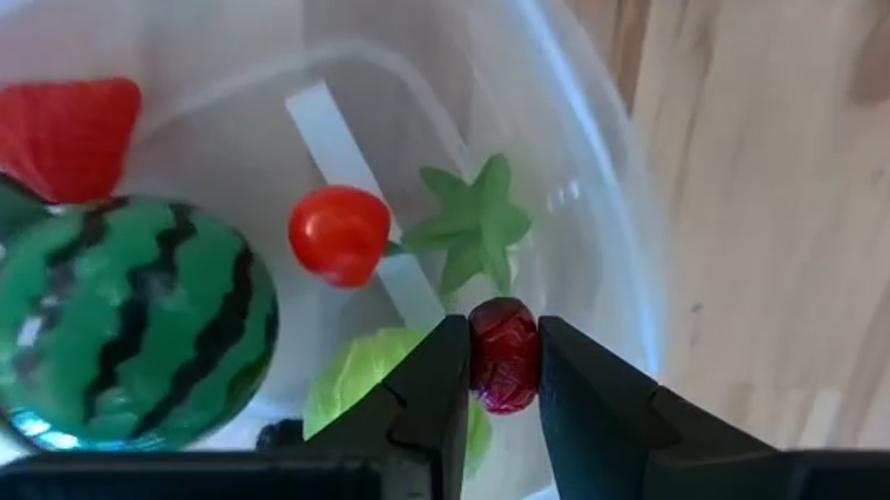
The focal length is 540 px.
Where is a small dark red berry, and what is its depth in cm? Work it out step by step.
Position in the image: (505, 354)
Opposite edges: (503, 297), (506, 414)
Size in pixels = √((506 − 503)² + (414 − 297)²) = 117 px
Physical size ≈ 2.2 cm
Depth = focal length × physical size ÷ size in pixels = 540 × 2.2 ÷ 117 = 10.2 cm
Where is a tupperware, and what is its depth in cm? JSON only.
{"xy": [593, 211], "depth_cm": 15.5}
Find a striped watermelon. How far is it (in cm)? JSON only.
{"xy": [123, 328], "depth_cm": 9.9}
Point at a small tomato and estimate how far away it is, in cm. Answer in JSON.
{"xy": [339, 231], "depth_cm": 12.6}
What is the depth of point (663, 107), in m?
0.144
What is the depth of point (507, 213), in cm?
14.3
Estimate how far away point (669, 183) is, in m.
0.152
